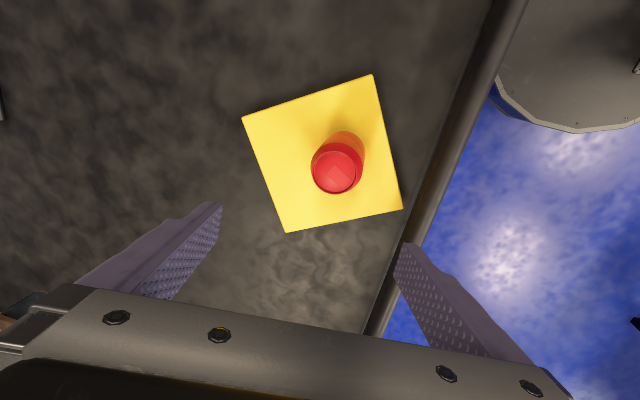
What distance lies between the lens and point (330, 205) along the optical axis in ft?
1.405

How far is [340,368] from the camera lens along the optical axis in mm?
61

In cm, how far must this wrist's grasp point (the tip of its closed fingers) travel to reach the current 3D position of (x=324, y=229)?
28.7

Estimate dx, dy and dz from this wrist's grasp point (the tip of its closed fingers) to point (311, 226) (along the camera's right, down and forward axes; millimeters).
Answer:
(-7, 14, 263)

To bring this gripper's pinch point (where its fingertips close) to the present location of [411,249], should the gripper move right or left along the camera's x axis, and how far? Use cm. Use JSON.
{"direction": "right", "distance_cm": 5.9}

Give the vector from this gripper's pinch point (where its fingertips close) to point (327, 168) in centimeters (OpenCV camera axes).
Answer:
(1.3, -5.7, 12.3)

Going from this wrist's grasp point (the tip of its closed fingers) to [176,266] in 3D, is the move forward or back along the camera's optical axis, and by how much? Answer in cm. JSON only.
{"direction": "back", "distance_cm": 6.5}

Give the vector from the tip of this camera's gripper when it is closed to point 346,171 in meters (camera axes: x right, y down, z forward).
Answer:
(0.032, -0.054, 0.120)

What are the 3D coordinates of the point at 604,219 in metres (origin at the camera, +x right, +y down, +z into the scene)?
(1.073, 0.074, 1.133)

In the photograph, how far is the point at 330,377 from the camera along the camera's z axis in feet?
0.193

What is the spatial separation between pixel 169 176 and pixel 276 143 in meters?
0.202

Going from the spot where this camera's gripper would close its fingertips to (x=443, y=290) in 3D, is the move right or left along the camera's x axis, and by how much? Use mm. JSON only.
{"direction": "right", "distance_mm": 60}

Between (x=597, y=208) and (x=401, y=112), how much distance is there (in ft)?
3.929

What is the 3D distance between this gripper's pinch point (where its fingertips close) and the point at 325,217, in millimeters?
253

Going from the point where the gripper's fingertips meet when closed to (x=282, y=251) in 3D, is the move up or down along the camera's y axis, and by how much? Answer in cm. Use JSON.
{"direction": "down", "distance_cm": 6.0}

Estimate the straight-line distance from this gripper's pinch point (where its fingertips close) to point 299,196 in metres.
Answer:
0.251

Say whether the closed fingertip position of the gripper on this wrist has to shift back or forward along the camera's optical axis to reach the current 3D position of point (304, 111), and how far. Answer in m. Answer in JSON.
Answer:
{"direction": "forward", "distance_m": 0.201}

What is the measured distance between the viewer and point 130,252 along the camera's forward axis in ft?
0.342

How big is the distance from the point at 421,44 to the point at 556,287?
1.386 metres

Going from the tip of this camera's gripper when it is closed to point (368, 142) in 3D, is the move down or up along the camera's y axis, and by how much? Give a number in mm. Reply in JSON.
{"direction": "up", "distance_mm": 99}
